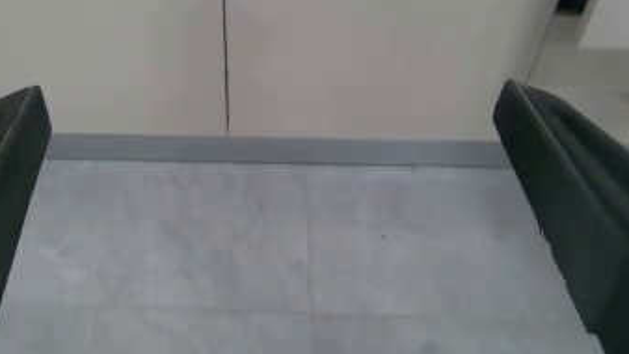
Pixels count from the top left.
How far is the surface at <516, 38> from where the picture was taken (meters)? The camera is 0.829 meters from the surface at <516, 38>.
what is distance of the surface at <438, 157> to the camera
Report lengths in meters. Looks like 1.064 meters.
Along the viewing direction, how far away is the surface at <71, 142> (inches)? Around 38.7 inches.
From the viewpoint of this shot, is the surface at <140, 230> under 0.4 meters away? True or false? false
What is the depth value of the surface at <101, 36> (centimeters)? About 77.4 centimeters.
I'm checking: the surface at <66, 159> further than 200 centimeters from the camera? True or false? false
